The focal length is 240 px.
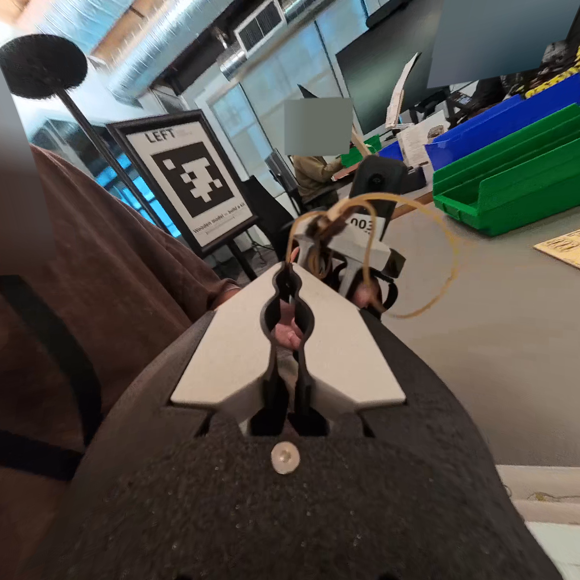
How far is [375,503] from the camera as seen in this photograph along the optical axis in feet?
0.14

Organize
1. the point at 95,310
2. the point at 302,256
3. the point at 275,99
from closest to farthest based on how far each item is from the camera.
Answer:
1. the point at 302,256
2. the point at 95,310
3. the point at 275,99

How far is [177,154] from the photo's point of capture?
569 millimetres

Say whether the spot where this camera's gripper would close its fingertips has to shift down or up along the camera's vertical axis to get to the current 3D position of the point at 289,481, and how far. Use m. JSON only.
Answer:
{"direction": "down", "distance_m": 0.051}

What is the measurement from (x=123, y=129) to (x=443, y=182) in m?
0.69

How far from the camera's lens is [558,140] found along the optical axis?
0.47m

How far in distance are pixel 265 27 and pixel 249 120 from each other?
4.927 ft

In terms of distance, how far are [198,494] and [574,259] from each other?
43.5 cm

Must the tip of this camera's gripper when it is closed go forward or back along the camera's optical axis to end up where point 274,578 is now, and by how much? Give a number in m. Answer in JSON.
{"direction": "back", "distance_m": 0.116}

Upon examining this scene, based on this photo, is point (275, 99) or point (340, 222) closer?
point (340, 222)

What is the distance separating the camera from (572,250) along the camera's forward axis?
300mm

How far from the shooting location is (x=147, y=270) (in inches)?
12.39

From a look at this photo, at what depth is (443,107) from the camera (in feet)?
10.01

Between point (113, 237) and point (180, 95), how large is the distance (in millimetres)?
5538

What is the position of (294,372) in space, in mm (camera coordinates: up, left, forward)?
(-127, -7, 378)

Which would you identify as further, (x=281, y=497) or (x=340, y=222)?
(x=340, y=222)

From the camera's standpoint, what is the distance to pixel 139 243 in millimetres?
336

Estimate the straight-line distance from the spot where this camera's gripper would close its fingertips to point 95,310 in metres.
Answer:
0.21

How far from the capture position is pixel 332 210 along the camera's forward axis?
0.322ft

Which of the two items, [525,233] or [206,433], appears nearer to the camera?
[206,433]

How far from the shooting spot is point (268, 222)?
1.35m

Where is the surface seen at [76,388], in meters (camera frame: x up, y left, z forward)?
(-0.077, 0.167, 0.191)

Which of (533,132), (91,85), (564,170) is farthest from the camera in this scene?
(91,85)

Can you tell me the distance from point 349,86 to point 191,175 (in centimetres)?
354.2

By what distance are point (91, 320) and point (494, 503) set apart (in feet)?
0.95

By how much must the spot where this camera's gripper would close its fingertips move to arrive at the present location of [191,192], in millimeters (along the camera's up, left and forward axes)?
(219, 235, 433)

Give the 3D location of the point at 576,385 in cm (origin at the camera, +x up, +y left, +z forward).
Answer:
(-7.6, -22.7, 19.3)
